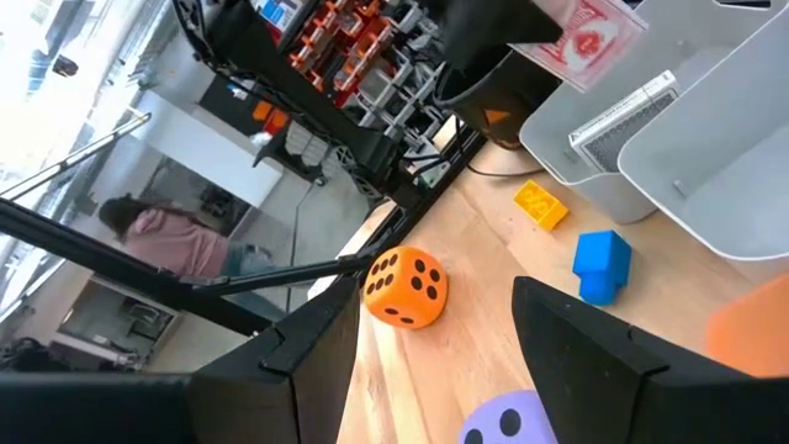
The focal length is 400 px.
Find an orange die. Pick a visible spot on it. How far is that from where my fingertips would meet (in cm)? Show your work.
Where the fingertips would meet: pixel (434, 292), depth ≈ 10.9 cm
Orange die: pixel (407, 284), depth ≈ 47.1 cm
Ahead = object depth - fingertip depth = 47.1 - 10.9 = 36.2 cm
Right of the fingertips ≈ 0.3 cm
Down from the fingertips ≈ 5.2 cm
Total distance = sqrt(ahead^2 + right^2 + down^2) = sqrt(36.2^2 + 0.3^2 + 5.2^2) = 36.6 cm
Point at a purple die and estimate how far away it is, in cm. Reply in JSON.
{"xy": [511, 419], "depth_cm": 25.8}
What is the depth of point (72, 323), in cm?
451.5
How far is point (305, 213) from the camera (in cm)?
468.4
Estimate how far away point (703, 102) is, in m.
0.283
